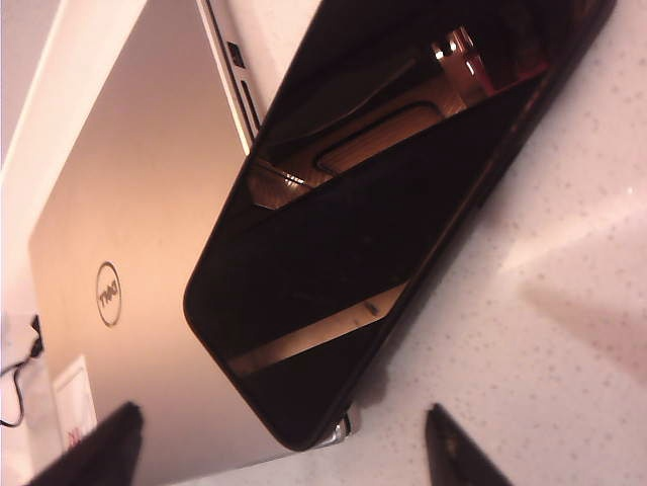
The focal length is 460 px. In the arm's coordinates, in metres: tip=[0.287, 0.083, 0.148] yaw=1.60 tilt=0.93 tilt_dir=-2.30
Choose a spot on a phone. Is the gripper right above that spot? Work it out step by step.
Phone: pixel (384, 203)
Where the gripper would land: (454, 369)
Gap right in the picture ≈ -0.012 m
Gap up in the picture ≈ 0.050 m
Picture right, in the arm's axes = (cos(yaw), sin(yaw)) = (cos(1.60), sin(1.60)) = (-0.029, 1.000)
Picture up, in the arm's axes = (-sin(yaw), cos(yaw)) = (-1.000, -0.029)
Move = gap right × picture right + gap up × picture up = -0.012 × (-0.029, 1.000) + 0.050 × (-1.000, -0.029) = (-0.050, -0.013) m
New position = tip + move = (0.287, 0.083) + (-0.050, -0.013) = (0.237, 0.070) m
Length of the move = √((-0.050)² + (-0.013)²) = 0.052 m
Lined up (within 0.02 m)? 0.052 ≥ 0.02, so no
